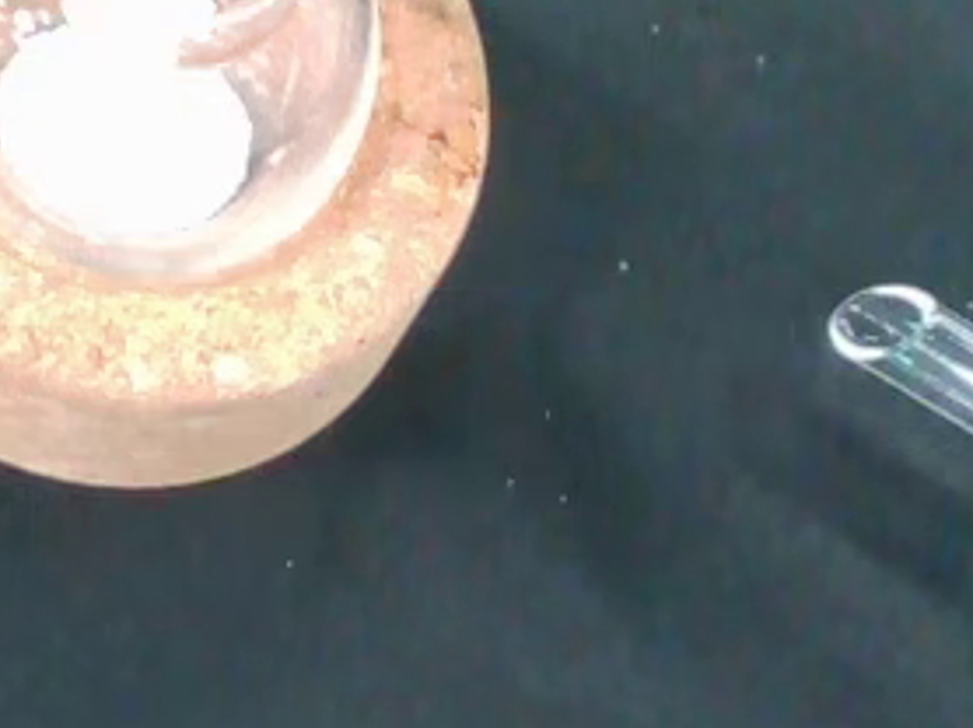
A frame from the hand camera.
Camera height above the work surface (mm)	238
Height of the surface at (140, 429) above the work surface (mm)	17
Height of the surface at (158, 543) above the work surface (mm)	0
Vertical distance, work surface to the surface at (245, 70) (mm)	38
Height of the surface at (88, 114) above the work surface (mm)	31
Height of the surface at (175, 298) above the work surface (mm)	26
